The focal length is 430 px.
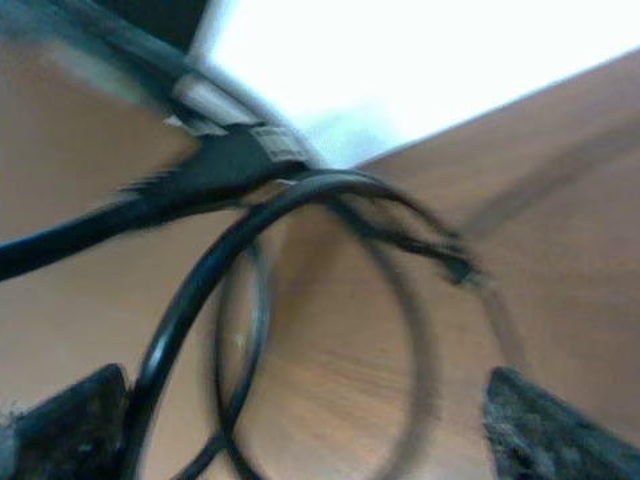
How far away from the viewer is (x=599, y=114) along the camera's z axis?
45.9 centimetres

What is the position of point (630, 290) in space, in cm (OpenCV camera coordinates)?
(25.5, 4.1, 36.2)

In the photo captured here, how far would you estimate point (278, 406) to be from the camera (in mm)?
788

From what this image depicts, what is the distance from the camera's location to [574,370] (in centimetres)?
37.4

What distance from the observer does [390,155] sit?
82.5cm

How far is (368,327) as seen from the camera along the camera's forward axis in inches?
25.73

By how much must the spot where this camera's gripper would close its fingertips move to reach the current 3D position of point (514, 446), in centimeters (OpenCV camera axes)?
(4.2, 0.7, -0.7)

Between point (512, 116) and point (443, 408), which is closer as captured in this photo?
point (443, 408)

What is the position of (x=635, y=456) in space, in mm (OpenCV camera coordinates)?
(45, 31, 62)

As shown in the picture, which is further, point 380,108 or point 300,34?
point 380,108

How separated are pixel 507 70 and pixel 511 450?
0.560 metres

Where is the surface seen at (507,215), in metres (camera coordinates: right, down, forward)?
(0.218, -0.029, 0.511)

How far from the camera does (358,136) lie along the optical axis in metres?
0.817

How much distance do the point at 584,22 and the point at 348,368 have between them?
520mm

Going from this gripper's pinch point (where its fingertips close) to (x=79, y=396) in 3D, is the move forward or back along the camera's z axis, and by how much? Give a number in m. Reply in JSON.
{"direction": "back", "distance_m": 0.017}

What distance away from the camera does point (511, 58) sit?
526 millimetres

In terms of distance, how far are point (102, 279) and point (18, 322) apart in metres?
0.174

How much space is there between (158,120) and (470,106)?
0.722 m

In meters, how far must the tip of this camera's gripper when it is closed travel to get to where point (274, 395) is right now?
0.777

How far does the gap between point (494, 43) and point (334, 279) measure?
461mm

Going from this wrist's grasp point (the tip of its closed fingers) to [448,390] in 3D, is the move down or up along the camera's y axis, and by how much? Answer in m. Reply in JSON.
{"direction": "down", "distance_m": 0.130}

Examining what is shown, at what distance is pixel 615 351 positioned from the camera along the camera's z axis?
0.352m

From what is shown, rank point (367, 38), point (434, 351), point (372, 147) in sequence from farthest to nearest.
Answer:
point (372, 147), point (367, 38), point (434, 351)

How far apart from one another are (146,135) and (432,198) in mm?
698

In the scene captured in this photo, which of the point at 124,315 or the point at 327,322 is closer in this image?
the point at 327,322

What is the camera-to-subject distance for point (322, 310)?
0.799 m

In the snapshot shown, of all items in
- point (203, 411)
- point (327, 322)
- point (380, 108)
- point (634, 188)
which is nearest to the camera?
point (634, 188)
